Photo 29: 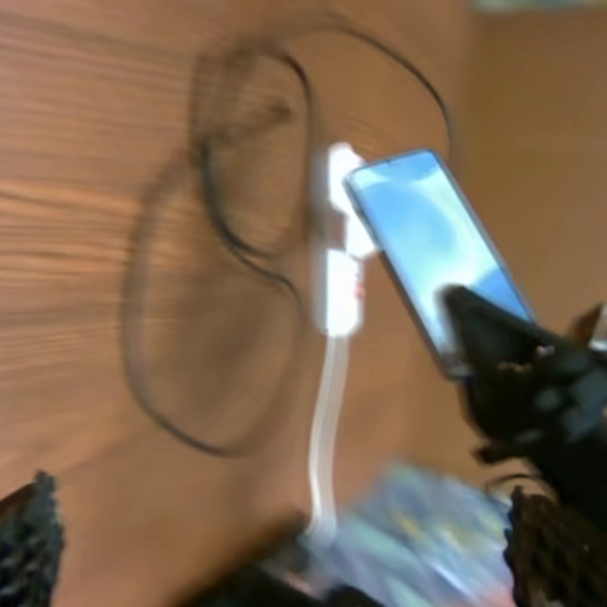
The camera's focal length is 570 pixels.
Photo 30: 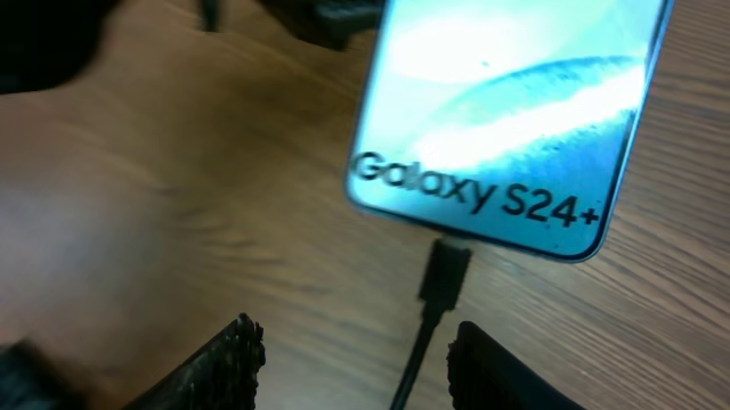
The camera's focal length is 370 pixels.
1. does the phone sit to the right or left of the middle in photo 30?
right
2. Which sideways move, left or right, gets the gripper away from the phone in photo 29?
left
